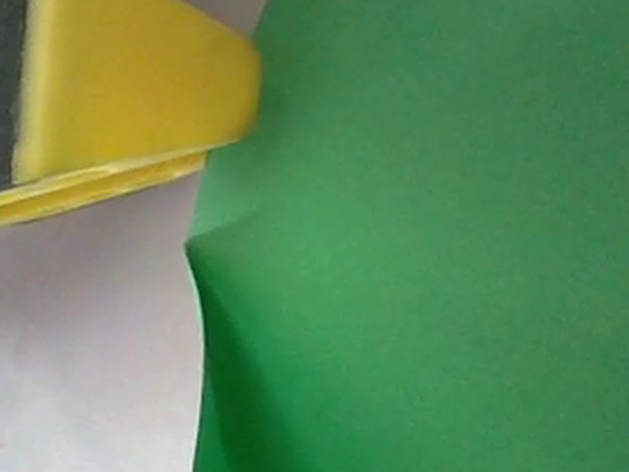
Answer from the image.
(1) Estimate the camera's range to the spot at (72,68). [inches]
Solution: 4.7
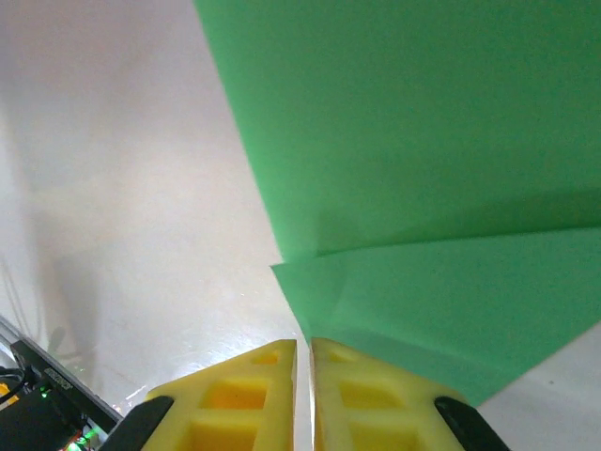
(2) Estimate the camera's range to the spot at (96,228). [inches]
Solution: 7.8
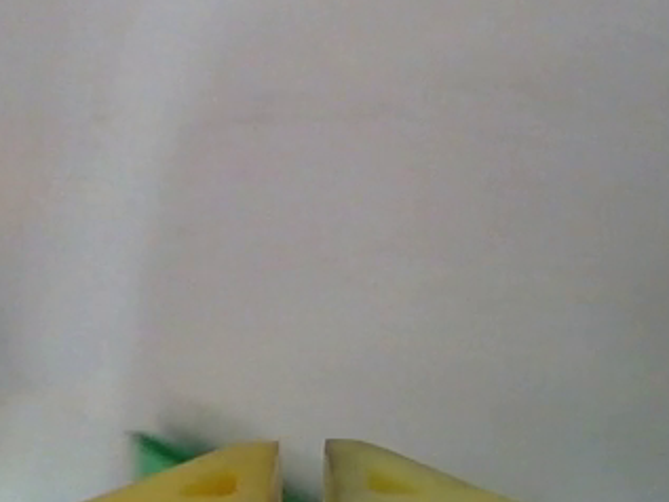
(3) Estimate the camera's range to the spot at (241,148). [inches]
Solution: 6.3
